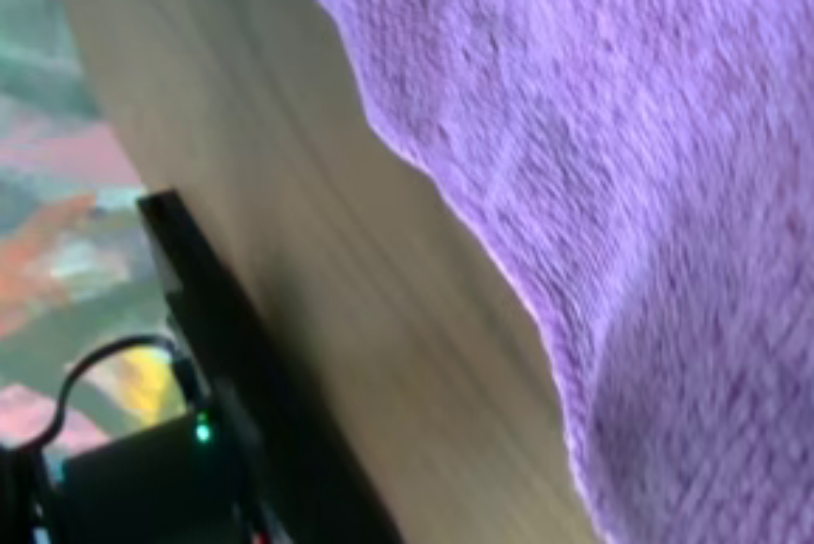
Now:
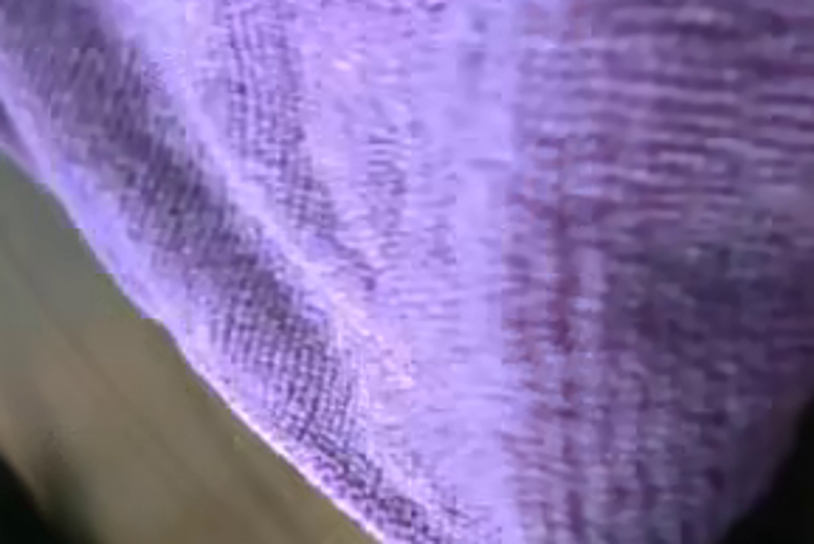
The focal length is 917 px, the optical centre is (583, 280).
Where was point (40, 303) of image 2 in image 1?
[288, 125]
